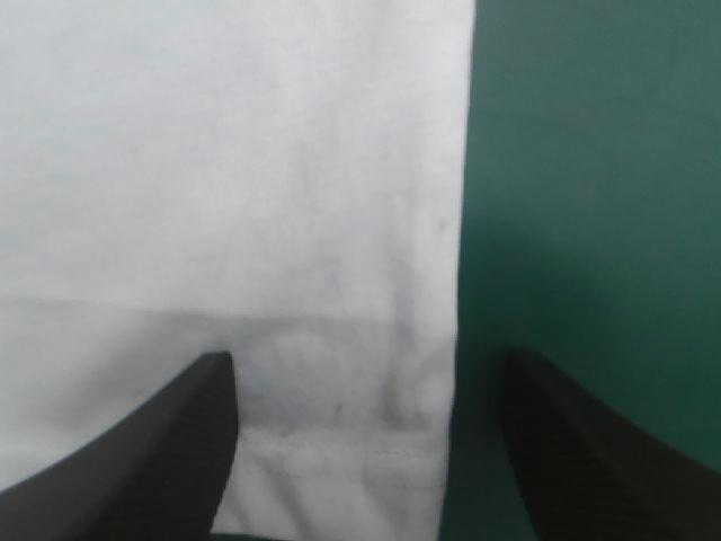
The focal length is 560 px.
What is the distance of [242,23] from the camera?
10.1 centimetres

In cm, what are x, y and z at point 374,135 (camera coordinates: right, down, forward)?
(0.3, -2.1, 10.7)

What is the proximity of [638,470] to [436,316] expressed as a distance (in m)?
0.050

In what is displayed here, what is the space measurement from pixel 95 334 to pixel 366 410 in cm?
5.9

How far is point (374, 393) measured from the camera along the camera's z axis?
0.122 meters

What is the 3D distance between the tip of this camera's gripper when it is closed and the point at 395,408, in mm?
8

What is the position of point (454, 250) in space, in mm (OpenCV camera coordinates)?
(19, 1, 113)

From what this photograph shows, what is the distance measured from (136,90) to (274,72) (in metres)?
0.025

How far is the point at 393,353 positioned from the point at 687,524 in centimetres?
6.5

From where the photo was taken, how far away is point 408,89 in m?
0.105

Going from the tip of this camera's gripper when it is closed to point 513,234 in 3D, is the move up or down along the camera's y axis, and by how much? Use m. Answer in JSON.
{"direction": "up", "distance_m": 0.034}

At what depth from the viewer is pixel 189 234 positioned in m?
0.110

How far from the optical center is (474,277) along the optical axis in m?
0.116

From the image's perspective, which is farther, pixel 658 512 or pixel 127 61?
pixel 127 61

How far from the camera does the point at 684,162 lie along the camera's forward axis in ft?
0.363

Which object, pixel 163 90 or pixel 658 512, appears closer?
pixel 658 512

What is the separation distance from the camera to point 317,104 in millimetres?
105

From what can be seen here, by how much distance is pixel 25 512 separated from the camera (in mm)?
65

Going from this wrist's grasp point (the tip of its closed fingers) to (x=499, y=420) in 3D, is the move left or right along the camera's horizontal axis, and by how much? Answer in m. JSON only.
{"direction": "right", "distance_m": 0.029}

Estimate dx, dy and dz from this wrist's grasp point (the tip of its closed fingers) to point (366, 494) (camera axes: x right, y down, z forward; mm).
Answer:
(0, 25, 5)

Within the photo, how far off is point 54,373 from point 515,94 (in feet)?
0.360

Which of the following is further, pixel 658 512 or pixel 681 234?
pixel 681 234

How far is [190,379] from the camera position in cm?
10.3

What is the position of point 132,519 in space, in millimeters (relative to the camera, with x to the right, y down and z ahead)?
(-29, 35, 72)

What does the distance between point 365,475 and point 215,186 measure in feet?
0.237
